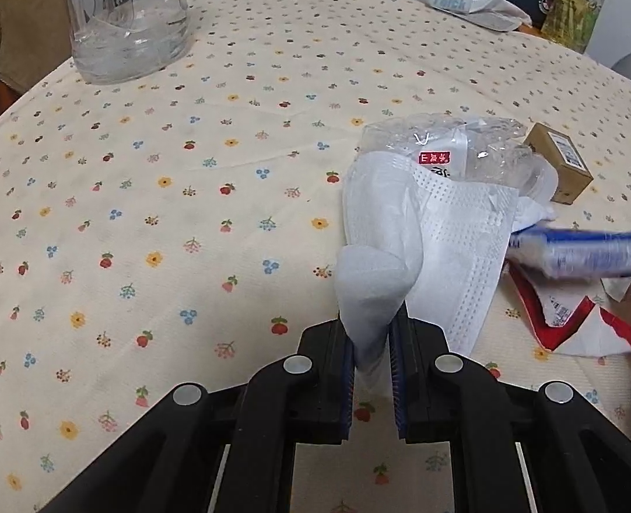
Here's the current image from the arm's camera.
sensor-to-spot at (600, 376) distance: 12.1cm.
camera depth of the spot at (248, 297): 14.5cm.
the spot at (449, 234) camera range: 13.2cm.
